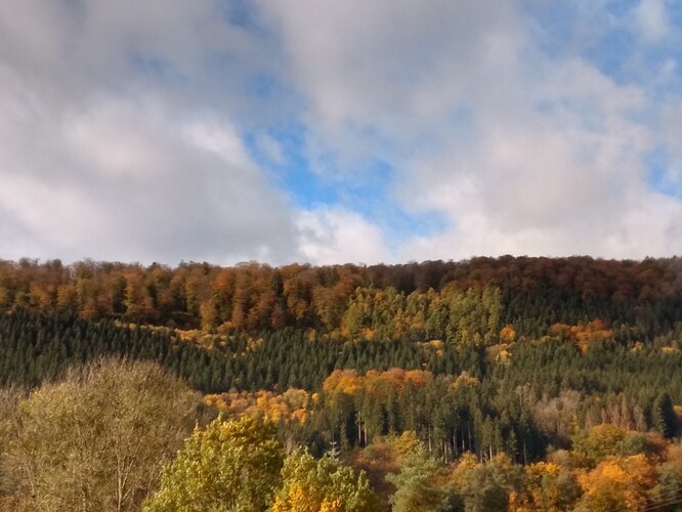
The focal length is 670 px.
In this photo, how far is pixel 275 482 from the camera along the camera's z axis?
37.3m

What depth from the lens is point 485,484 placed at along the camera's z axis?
74678mm

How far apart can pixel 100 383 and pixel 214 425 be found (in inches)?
410

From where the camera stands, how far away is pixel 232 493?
116ft

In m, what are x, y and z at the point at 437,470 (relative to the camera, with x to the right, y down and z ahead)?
(10.56, 23.60, 69.83)

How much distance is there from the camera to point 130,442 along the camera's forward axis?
137 feet

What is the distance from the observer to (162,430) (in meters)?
43.9

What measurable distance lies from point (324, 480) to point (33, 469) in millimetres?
22462

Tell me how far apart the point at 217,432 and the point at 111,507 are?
9043 millimetres

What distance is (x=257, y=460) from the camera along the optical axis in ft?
123

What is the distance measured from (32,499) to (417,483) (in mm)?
34275

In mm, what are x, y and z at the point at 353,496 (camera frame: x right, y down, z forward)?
(723, 13655, 36141)

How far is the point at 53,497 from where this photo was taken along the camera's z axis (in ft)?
125

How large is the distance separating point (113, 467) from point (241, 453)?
1089 cm

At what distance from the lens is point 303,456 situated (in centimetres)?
3705

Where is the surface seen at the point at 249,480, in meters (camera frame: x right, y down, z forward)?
(-5.14, 12.75, 36.31)

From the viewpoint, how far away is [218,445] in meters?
37.0

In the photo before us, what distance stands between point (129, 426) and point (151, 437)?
6.97ft
